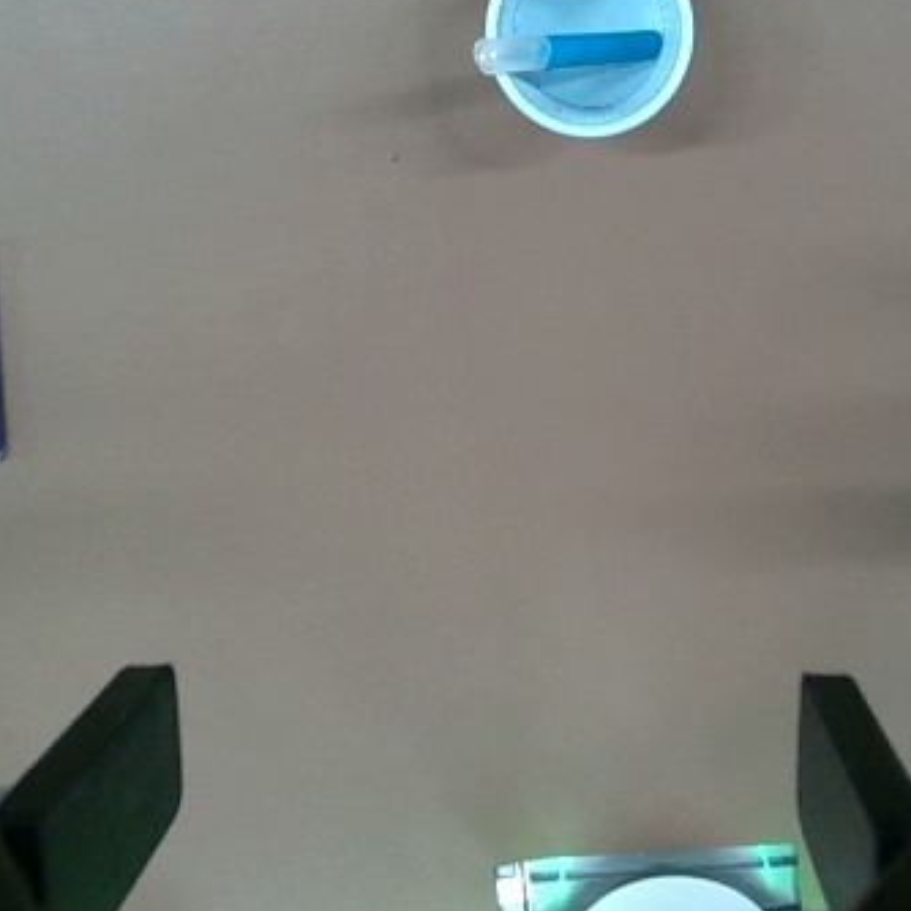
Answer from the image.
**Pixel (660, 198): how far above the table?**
0.0 cm

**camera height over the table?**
56.8 cm

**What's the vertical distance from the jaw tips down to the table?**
42.5 cm

